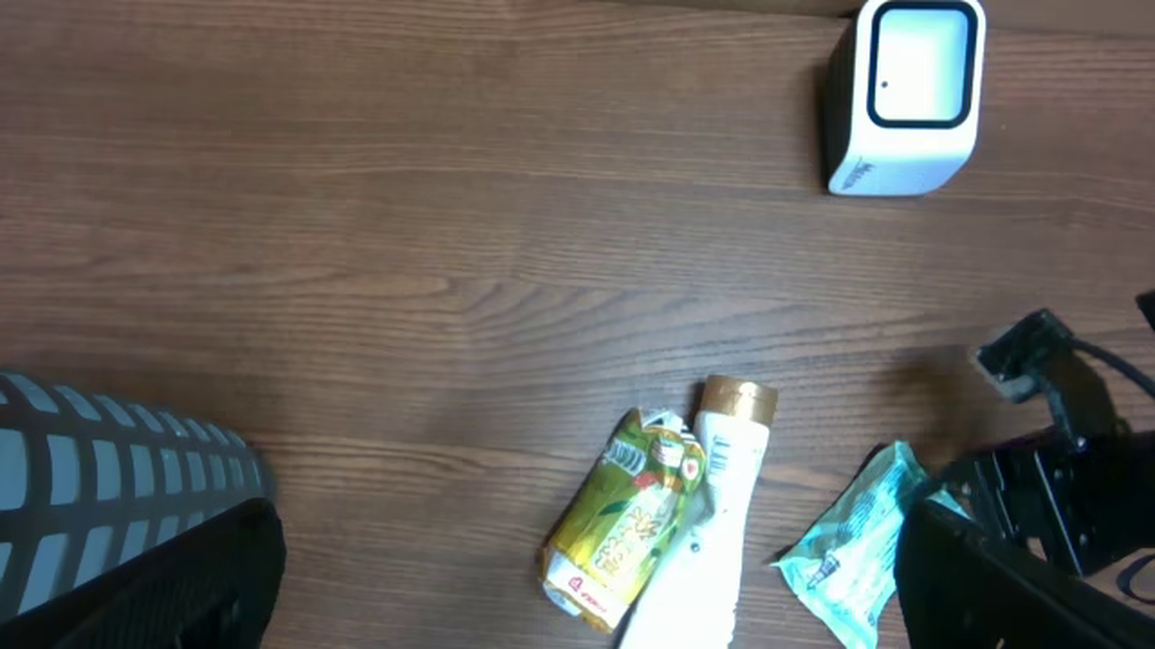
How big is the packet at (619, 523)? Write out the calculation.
True size ≈ 13.7 cm
Edges: (566, 612), (681, 422)
Size in the image = √((681 - 566)² + (612 - 422)²) = 222 px
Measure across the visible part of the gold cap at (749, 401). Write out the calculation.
True size ≈ 4.8 cm
Edges: (703, 390), (775, 408)
Size in the image = √((775 - 703)² + (408 - 390)²) = 74 px
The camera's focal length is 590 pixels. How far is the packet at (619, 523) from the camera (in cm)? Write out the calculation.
Distance = focal length · true size / size in the image = 590 · 13.7 / 222 = 36.4 cm
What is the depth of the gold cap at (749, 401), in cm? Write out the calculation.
Distance = focal length · true size / size in the image = 590 · 4.8 / 74 = 38.3 cm
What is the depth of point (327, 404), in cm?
42.0
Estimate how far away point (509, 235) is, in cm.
44.9
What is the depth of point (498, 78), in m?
0.477
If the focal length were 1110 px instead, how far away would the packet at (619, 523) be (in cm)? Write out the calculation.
Distance = focal length · true size / size in the image = 1110 · 13.7 / 222 = 68.5 cm
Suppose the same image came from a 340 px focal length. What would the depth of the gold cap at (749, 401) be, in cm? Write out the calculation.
Distance = focal length · true size / size in the image = 340 · 4.8 / 74 = 22.1 cm
